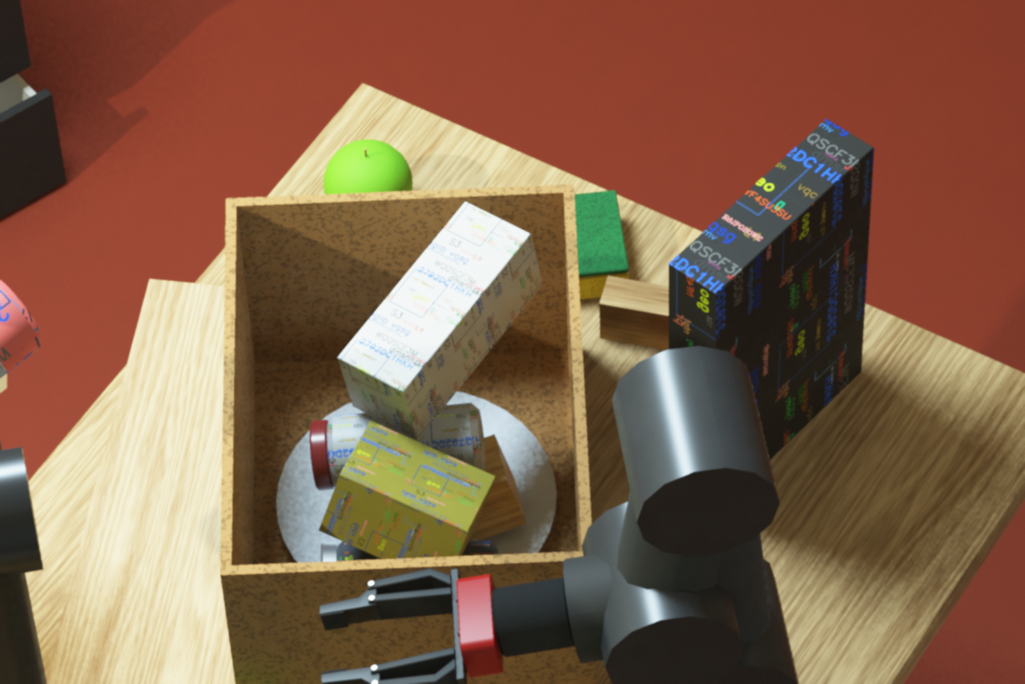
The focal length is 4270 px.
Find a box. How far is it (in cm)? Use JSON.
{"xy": [405, 498], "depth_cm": 349.8}
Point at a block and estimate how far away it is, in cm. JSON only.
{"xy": [635, 312], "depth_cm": 381.9}
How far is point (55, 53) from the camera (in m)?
5.076
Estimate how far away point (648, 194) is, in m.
4.911
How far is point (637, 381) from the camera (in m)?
3.200
